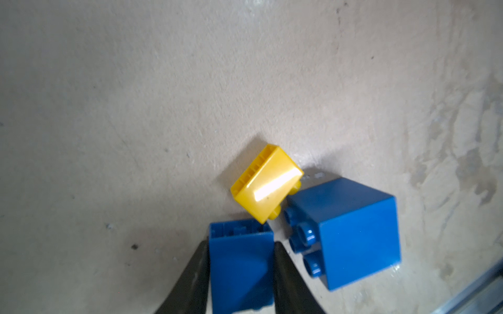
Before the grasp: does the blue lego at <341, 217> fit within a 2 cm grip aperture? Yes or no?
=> No.
